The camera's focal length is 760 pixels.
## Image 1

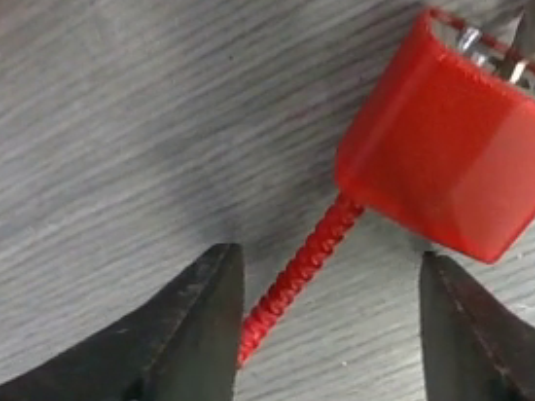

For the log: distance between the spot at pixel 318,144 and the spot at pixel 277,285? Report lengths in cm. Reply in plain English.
The distance is about 2.9 centimeters.
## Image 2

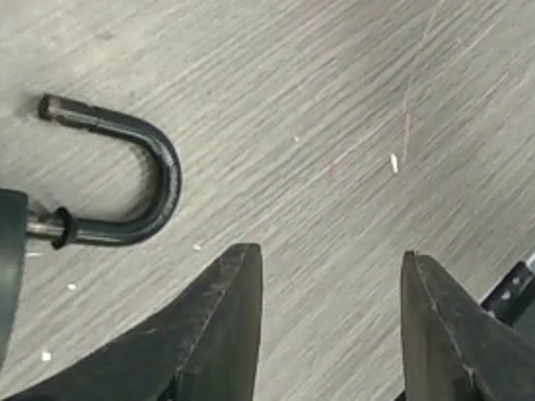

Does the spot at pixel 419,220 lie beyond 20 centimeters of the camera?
Yep.
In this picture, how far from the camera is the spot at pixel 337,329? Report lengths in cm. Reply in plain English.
It's 31.8 centimeters away.
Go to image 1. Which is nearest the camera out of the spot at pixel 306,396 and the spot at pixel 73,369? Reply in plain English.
Pretty sure it's the spot at pixel 73,369.
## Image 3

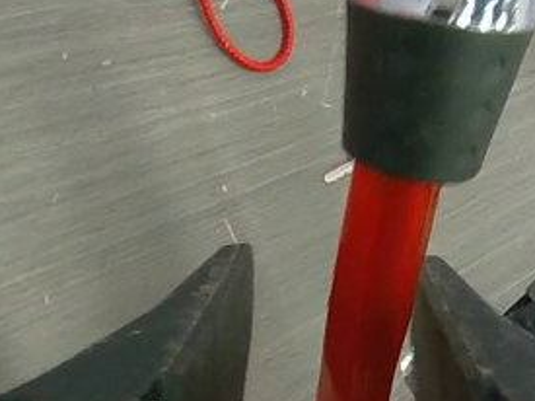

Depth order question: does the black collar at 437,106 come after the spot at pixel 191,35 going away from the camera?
Nope.
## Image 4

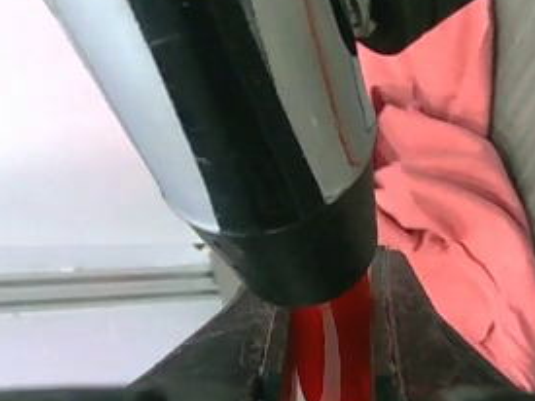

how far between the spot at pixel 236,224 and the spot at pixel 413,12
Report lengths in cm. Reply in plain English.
Roughly 3.1 centimeters in a straight line.
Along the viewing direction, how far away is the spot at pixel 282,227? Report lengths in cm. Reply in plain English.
Looks like 8.8 centimeters.
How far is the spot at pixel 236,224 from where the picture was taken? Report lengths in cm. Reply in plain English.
Looks like 8.7 centimeters.
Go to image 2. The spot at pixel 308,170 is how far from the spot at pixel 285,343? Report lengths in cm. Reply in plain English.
It's about 6.9 centimeters.
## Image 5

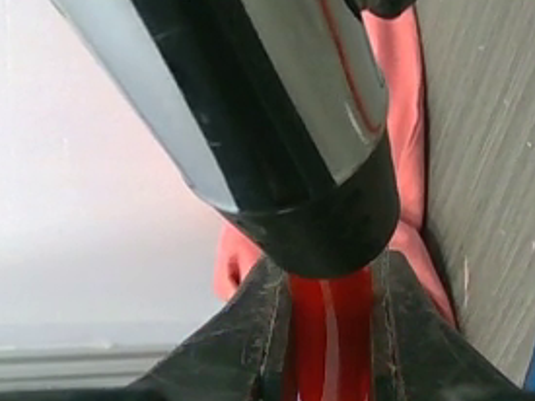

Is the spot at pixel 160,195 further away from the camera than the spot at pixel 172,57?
Yep.
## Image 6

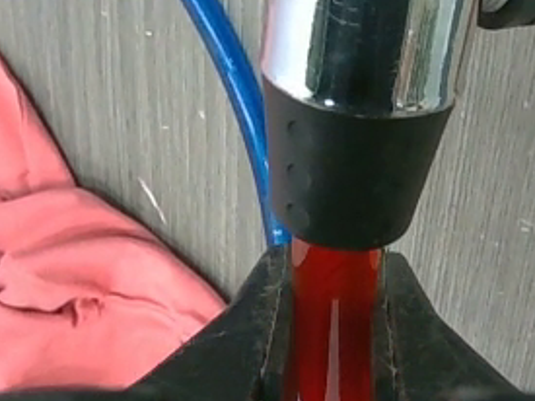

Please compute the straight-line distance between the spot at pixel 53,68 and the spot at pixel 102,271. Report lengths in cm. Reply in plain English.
They're about 10.3 centimeters apart.
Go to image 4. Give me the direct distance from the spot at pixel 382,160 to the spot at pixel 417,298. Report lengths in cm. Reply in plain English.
They're about 29.7 centimeters apart.
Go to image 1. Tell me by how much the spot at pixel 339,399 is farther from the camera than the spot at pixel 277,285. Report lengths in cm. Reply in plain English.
About 2.9 centimeters.
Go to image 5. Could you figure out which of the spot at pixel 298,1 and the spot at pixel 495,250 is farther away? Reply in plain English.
It's the spot at pixel 495,250.
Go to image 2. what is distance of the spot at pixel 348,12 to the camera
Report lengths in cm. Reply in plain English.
Around 29.8 centimeters.
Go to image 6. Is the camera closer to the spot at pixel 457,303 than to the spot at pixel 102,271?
Yep.
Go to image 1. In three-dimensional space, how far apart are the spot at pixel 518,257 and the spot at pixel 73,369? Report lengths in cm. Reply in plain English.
Around 9.6 centimeters, point to point.
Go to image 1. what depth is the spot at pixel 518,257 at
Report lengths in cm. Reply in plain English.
Approximately 15.1 centimeters.
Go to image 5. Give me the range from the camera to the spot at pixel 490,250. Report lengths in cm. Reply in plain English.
34.1 centimeters from the camera.
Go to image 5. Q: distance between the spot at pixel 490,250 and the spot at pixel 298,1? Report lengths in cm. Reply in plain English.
29.3 centimeters
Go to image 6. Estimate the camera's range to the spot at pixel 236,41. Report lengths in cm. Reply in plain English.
The camera is 30.8 centimeters from the spot at pixel 236,41.
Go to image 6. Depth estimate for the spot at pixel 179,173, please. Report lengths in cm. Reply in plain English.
35.9 centimeters, roughly.
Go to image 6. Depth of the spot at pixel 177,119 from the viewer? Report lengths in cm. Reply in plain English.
It's about 34.7 centimeters away.
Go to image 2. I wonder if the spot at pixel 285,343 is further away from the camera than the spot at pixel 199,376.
Yep.
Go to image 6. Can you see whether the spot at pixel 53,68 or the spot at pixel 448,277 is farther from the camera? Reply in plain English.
The spot at pixel 53,68 is farther.
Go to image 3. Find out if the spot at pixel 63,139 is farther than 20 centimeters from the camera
Yep.
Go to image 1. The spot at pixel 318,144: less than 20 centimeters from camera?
Yep.
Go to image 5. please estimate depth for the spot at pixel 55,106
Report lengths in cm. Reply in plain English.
The spot at pixel 55,106 sits about 67.5 centimeters away.
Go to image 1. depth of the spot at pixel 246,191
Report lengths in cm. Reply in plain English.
Around 14.6 centimeters.
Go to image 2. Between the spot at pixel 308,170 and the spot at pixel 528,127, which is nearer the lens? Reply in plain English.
The closer one is the spot at pixel 308,170.
